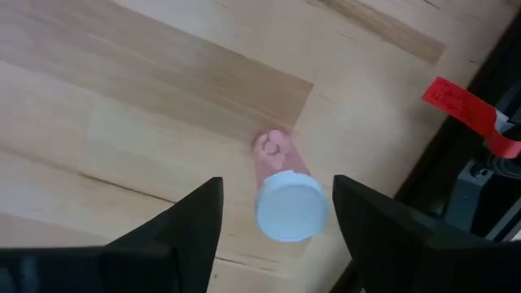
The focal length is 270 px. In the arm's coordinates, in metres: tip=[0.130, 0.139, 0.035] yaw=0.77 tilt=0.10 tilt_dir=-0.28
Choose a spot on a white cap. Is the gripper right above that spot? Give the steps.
White cap: at (283, 195)
Spot straight below the gripper: (283, 189)
Error right in the picture ≈ -0.002 m
Error up in the picture ≈ 0.009 m (measured parallel to the ground, though from here the point appears below the landing spot)
Picture right, in the arm's axes = (cos(yaw), sin(yaw)) = (cos(0.77), sin(0.77)) = (0.718, 0.696)
Picture up, in the arm's axes = (-sin(yaw), cos(yaw)) = (-0.696, 0.718)
Move = error right × picture right + error up × picture up = -0.002 × (0.718, 0.696) + 0.009 × (-0.696, 0.718) = (-0.008, 0.005) m
Goal = tip + move = (0.130, 0.139) + (-0.008, 0.005) = (0.122, 0.144) m
Length of the move = √((-0.008)² + 0.005²) = 0.009 m
Lined up (within 0.02 m)? 0.009 < 0.02, so yes
